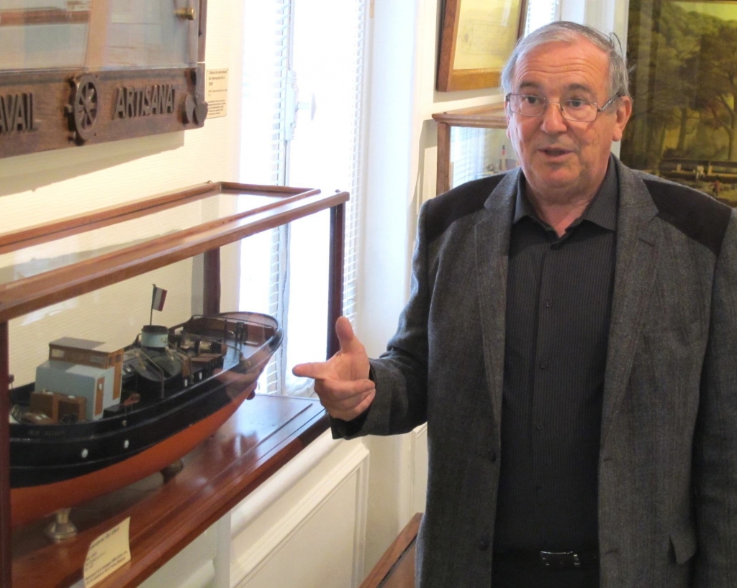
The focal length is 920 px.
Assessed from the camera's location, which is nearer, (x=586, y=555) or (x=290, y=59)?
(x=586, y=555)

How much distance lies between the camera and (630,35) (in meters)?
4.64

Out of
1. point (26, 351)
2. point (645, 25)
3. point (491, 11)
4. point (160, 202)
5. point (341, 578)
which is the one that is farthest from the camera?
point (645, 25)

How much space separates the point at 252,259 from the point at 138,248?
1.04 ft

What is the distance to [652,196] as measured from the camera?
165 centimetres

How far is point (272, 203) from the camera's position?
4.71 ft

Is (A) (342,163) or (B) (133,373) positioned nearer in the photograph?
(B) (133,373)

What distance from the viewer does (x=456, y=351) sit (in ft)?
5.48

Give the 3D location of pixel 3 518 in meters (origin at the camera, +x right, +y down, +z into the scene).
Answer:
(-0.34, 0.21, 0.86)

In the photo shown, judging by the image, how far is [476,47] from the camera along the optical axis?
11.1ft

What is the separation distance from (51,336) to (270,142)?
1.57 meters

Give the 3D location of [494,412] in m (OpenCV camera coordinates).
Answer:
(0.22, 0.21, 1.60)

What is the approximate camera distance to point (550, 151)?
1.57 meters

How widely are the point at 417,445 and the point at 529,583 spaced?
1563 mm

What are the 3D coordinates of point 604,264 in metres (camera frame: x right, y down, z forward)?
(0.41, -0.05, 1.60)

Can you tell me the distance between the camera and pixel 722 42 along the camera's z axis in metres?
4.42

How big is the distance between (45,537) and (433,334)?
865 mm

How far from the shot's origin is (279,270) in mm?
1495

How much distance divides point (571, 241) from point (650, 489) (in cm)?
45

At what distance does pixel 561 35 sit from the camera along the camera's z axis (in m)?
1.59

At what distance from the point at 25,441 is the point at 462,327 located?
91 cm

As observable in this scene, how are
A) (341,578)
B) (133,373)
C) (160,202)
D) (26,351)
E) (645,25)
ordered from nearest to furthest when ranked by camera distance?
(26,351) < (133,373) < (160,202) < (341,578) < (645,25)

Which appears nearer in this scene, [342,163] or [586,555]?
[586,555]
